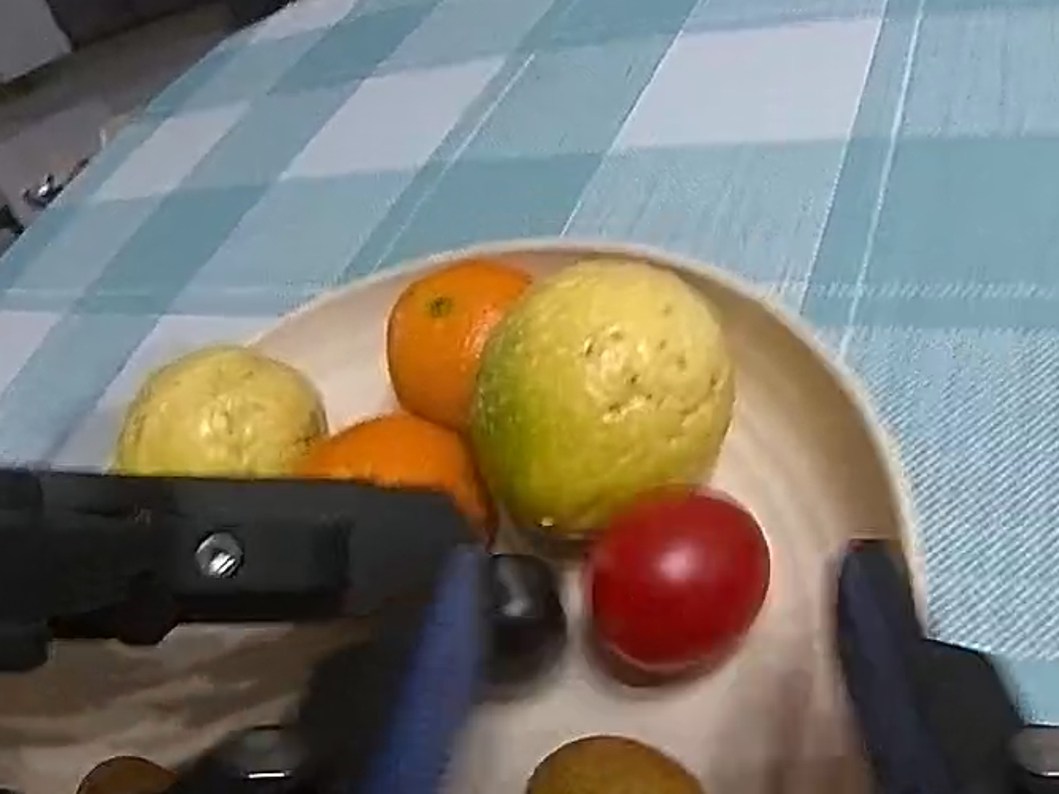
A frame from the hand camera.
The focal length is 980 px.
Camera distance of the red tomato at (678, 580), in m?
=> Looks like 0.150 m.
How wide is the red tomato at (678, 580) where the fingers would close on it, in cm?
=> Close to 3.0 cm.
